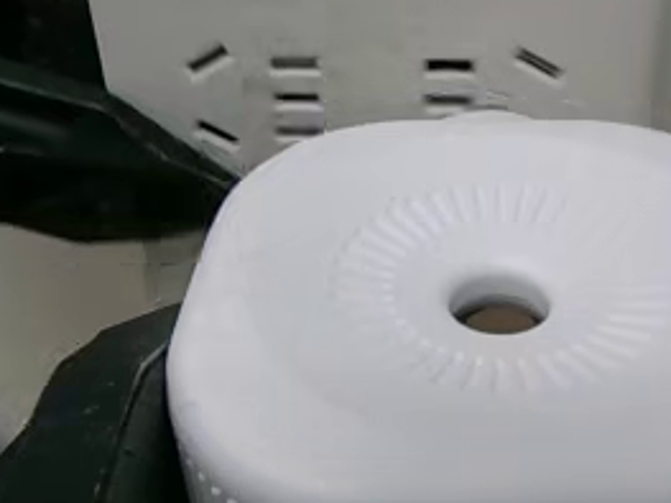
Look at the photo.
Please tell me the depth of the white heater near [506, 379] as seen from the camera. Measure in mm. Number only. 75
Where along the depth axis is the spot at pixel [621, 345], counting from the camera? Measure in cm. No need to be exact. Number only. 8
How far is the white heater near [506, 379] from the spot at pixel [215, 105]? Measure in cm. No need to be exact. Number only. 9
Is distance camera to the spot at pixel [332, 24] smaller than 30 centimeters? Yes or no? Yes
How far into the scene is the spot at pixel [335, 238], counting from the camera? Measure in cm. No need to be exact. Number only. 9
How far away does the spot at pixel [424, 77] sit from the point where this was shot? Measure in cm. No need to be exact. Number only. 15
